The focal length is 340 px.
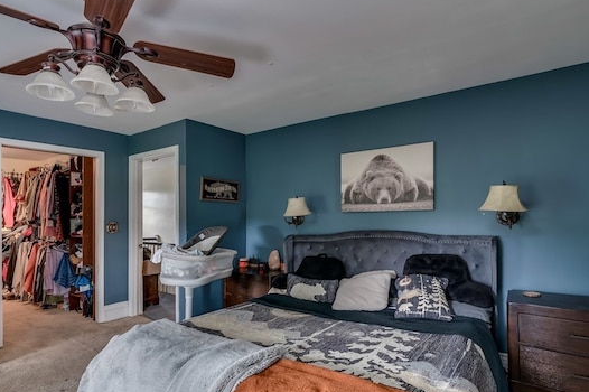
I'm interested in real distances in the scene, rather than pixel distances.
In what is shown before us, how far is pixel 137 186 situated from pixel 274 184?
1904 mm

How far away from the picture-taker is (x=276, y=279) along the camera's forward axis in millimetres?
3522

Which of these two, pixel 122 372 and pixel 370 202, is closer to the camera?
pixel 122 372

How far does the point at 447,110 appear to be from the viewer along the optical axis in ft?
10.7

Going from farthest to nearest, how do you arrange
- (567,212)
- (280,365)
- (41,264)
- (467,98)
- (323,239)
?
(41,264)
(323,239)
(467,98)
(567,212)
(280,365)

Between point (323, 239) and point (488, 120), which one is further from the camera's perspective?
point (323, 239)

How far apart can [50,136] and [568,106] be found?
507 centimetres

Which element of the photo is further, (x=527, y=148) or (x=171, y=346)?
(x=527, y=148)

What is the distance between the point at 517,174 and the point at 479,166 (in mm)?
295

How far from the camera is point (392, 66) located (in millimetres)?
2730

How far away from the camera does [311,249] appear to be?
3.82 metres

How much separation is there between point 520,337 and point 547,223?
3.13ft

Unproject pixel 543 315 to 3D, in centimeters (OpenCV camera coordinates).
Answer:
(171, 82, 235)

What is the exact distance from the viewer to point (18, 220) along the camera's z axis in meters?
5.77

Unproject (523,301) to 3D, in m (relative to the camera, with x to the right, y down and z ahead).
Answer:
(1.64, 0.76, 2.46)

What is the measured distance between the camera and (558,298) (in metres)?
2.52

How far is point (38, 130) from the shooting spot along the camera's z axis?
151 inches

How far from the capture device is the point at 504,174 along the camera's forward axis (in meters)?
2.97

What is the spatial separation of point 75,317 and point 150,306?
0.96 meters

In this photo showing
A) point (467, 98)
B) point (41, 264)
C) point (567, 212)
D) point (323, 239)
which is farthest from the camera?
point (41, 264)

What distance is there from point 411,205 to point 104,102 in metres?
2.70

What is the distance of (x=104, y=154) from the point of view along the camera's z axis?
4.41m

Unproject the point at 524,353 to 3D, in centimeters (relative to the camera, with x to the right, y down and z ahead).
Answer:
(162, 111, 240)
